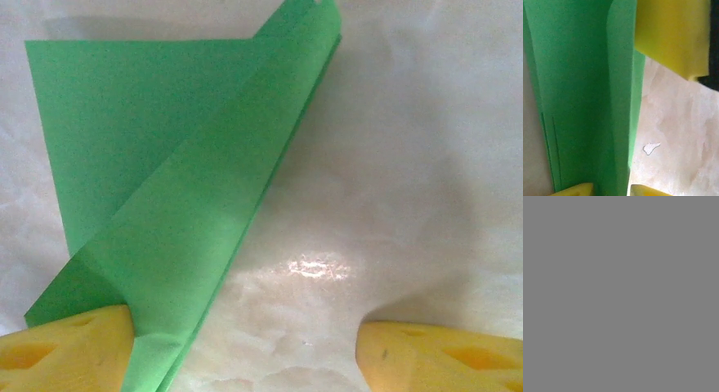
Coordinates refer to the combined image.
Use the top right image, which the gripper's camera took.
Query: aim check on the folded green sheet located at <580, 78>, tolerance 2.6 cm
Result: no
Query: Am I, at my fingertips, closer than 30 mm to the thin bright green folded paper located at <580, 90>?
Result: no
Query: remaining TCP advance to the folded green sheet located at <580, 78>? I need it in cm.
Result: Around 1.1 cm forward.
